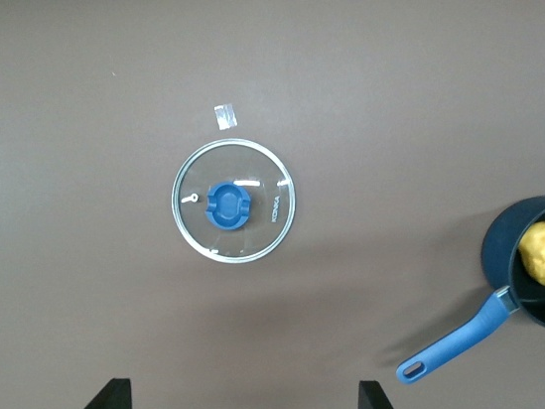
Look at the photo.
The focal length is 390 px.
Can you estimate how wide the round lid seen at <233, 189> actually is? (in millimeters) 171 millimetres
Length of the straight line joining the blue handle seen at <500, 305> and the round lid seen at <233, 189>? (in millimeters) 361 millimetres
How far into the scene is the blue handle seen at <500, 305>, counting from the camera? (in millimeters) 472 millimetres
